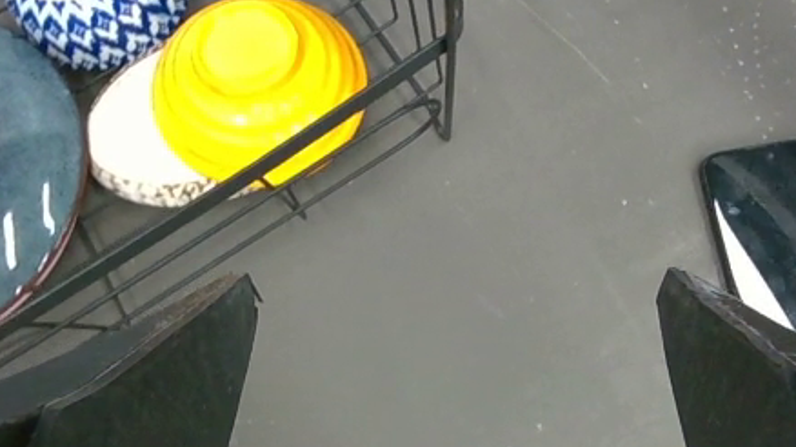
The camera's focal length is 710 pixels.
how far r the fingers from the phone at (786, 262) -> 32.9 cm.
